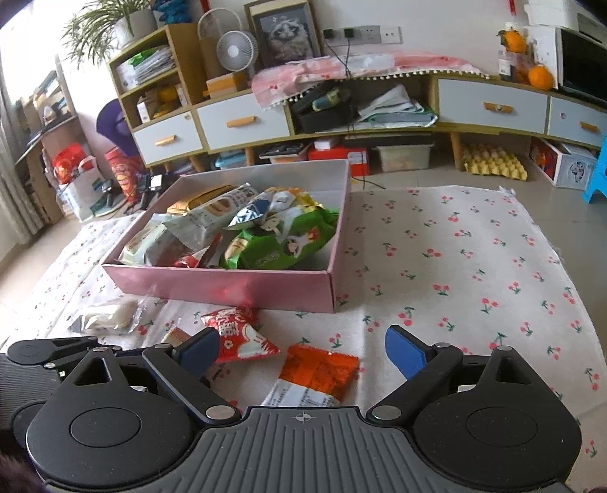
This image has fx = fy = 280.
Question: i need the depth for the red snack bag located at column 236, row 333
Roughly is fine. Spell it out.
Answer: eight inches

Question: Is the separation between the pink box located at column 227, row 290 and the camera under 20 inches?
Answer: yes

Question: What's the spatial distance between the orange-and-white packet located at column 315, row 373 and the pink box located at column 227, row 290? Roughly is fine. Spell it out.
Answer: four inches

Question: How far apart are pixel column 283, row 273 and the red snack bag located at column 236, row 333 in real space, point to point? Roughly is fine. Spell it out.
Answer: two inches

